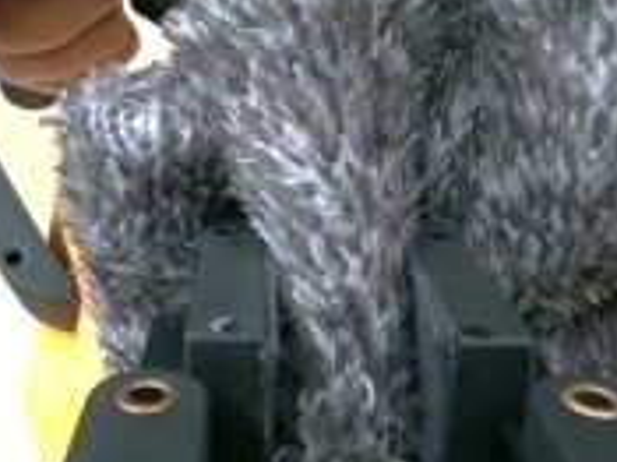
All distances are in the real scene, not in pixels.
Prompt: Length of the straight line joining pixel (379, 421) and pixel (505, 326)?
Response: 1.7 centimetres

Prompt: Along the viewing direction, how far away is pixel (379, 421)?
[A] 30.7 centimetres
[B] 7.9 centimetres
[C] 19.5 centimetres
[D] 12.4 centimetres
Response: B

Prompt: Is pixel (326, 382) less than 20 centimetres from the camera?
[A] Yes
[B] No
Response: A

